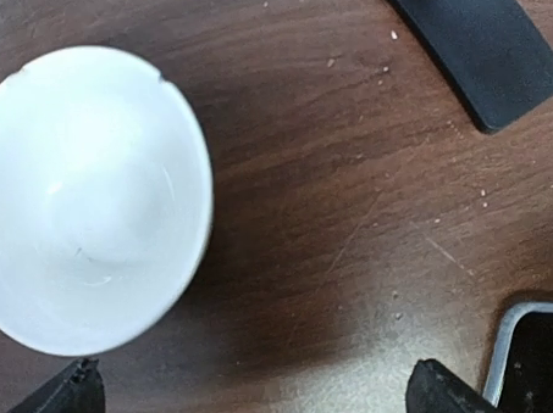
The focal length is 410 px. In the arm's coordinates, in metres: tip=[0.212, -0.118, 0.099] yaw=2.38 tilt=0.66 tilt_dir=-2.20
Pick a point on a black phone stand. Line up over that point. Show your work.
Black phone stand: at (486, 45)
Spot straight below the gripper: (275, 334)
Offset right in the image ~ 0.115 m
Offset up in the image ~ 0.142 m
Image right, in the arm's axes = (cos(yaw), sin(yaw)) = (cos(2.38), sin(2.38)) = (-0.724, 0.690)
Image up, in the arm's axes = (-sin(yaw), cos(yaw)) = (-0.690, -0.724)
Move = offset right * image right + offset up * image up = 0.115 * (-0.724, 0.690) + 0.142 * (-0.690, -0.724) = (-0.181, -0.023) m
Goal = tip + move = (0.212, -0.118) + (-0.181, -0.023) = (0.031, -0.141) m
Distance to move = sqrt((-0.181)**2 + (-0.023)**2) = 0.182 m
Already lined up (within 0.02 m)? 0.182 >= 0.02, so no
